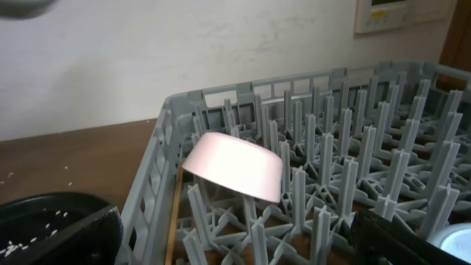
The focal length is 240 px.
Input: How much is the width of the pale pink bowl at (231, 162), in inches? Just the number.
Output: 2.0
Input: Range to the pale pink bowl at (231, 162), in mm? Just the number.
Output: 236
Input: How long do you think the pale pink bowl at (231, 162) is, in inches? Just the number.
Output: 4.0
